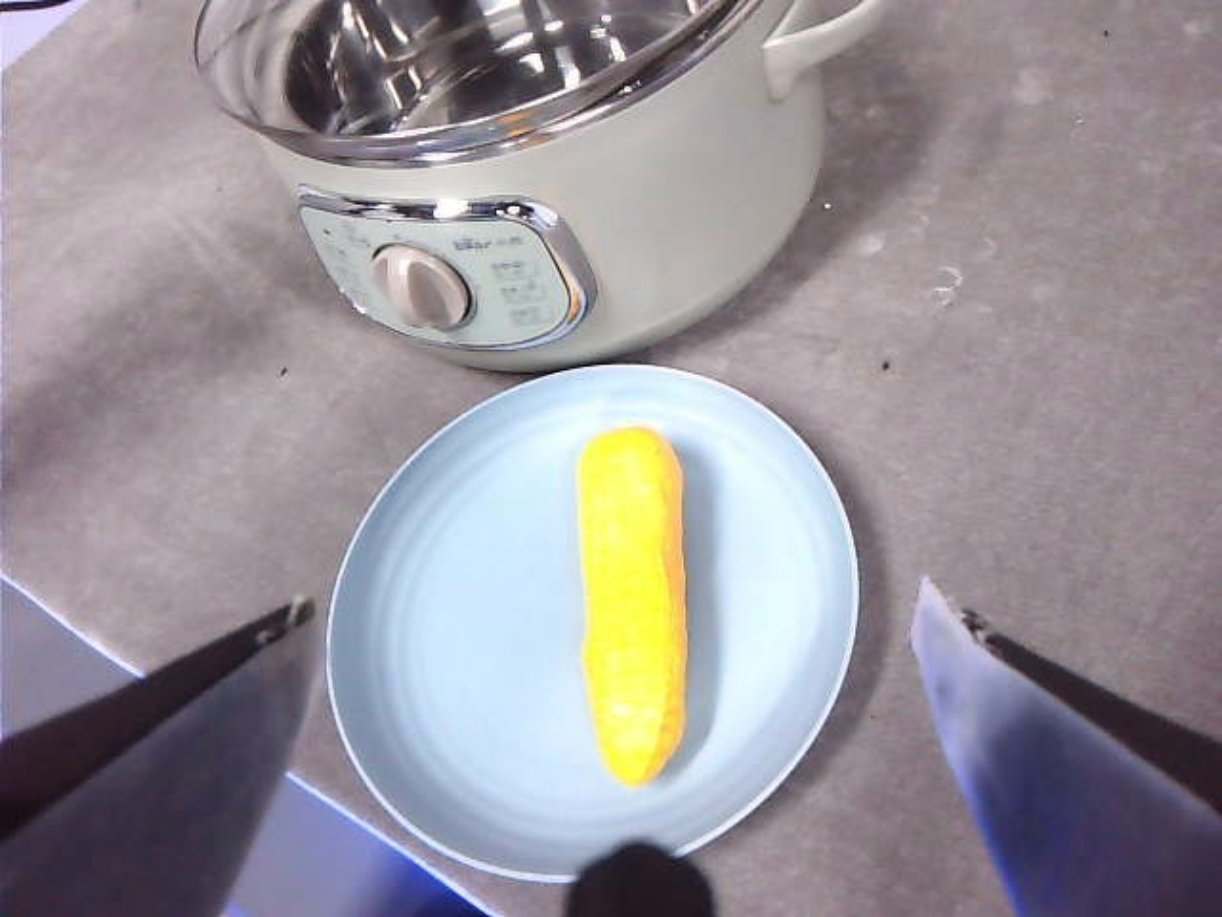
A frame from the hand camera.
Q1. Suppose the lens faces south horizontally: is the lid more to the east or west of the image centre?
A1. east

Q2. Looking at a transparency of this image from its reverse side, is the lid to the left or right?
A2. right

